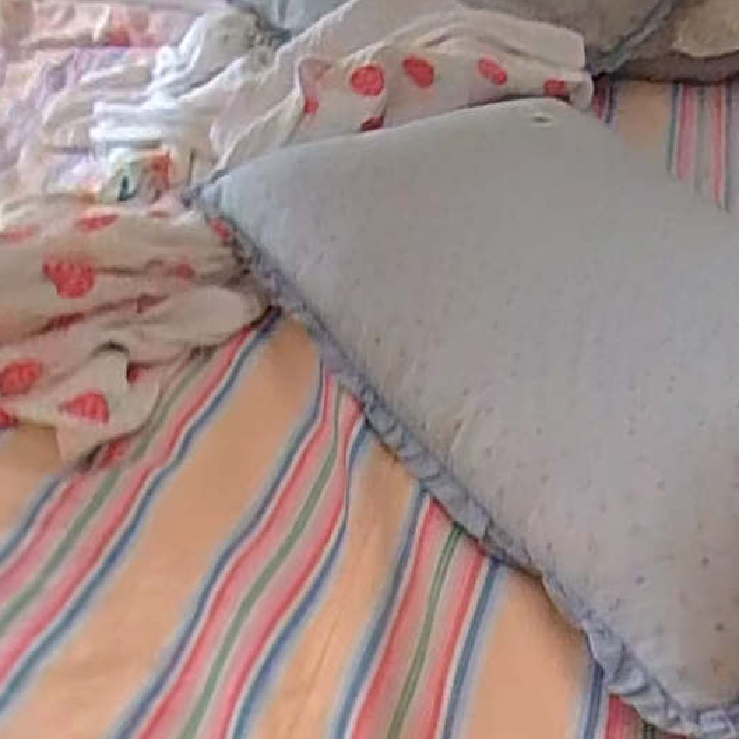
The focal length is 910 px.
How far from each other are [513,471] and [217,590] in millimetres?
215

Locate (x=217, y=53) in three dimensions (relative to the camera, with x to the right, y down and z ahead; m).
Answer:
(-0.192, -0.404, 1.271)

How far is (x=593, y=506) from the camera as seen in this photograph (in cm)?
54.8

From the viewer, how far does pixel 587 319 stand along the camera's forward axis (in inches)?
27.53

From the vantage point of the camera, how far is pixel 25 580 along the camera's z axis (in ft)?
2.075

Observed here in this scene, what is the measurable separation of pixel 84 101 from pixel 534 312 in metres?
0.797

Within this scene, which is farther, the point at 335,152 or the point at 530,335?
the point at 335,152

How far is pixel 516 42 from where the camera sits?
117.5cm

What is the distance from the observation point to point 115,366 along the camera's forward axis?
2.598 ft

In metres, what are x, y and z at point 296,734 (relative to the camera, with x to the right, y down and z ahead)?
(-0.042, 0.210, 0.509)

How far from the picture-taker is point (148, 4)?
1.474 metres

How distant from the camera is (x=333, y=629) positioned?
1.872ft

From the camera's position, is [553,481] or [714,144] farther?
[714,144]

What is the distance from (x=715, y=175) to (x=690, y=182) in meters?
0.066

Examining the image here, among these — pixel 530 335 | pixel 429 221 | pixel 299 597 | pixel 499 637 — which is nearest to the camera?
pixel 499 637

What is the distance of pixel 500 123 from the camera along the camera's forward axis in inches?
39.77

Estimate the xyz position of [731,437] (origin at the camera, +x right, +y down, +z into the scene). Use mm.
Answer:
(232, 44, 561)

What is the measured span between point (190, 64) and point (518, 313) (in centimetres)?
72.8

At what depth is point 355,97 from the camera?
108.9cm

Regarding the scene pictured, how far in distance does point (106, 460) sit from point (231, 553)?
0.471ft

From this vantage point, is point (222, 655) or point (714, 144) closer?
point (222, 655)

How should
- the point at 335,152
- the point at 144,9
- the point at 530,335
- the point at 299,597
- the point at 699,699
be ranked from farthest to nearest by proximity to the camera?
1. the point at 144,9
2. the point at 335,152
3. the point at 530,335
4. the point at 299,597
5. the point at 699,699

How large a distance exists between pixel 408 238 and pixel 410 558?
313 millimetres
